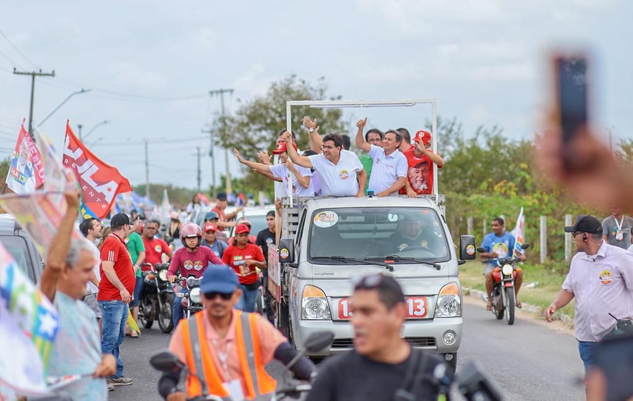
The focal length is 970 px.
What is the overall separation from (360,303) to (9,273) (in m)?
1.66

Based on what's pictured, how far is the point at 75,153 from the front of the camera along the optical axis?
13672 millimetres

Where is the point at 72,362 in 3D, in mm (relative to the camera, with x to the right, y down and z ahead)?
(-1270, 842, 5031)

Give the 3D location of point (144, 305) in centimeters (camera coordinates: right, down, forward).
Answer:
(-295, 180, 1656)

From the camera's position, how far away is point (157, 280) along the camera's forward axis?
52.3 ft

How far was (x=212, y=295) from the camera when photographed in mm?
5242

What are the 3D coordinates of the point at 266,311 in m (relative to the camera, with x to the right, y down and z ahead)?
(-0.83, 1.82, 15.84)

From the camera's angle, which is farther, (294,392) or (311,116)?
(311,116)

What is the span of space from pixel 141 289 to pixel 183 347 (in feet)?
36.3

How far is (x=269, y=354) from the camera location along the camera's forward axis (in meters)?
5.30

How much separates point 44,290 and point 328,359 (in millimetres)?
1602

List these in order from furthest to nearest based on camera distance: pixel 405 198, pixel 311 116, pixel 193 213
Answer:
pixel 311 116 → pixel 193 213 → pixel 405 198

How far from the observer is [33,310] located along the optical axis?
4.58 metres

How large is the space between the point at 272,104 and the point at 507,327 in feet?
118

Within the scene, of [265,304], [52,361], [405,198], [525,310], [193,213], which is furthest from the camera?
[193,213]

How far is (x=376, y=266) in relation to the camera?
10648 millimetres

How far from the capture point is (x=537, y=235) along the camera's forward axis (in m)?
28.7

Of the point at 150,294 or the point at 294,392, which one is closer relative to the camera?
the point at 294,392

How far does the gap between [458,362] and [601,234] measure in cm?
427

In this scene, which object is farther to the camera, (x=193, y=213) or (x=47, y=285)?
(x=193, y=213)

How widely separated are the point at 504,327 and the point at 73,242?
1223cm

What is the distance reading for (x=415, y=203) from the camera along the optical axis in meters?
11.4

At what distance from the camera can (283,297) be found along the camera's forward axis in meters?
12.5
